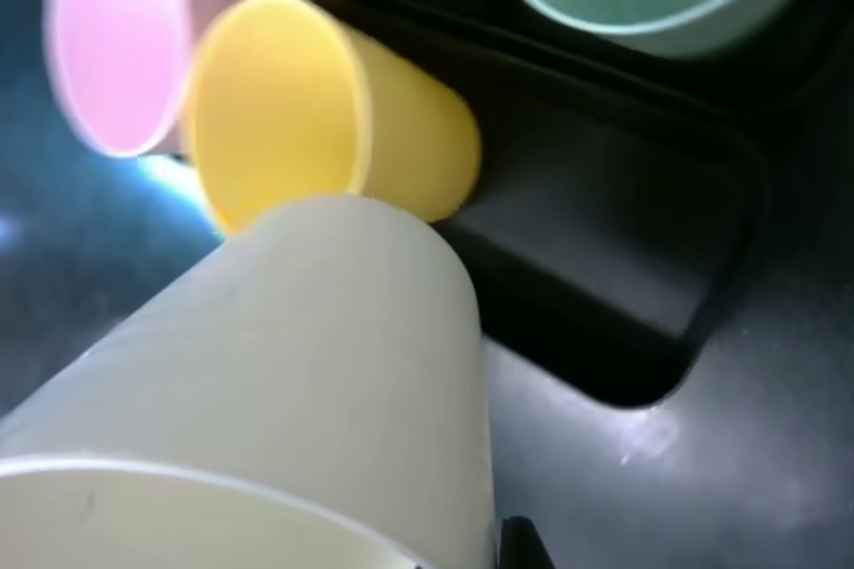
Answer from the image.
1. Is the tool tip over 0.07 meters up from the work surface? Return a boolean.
true
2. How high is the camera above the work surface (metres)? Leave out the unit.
0.218
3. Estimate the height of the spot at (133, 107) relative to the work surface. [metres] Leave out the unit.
0.072
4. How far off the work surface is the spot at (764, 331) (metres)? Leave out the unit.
0.000
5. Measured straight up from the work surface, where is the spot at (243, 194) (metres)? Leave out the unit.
0.076
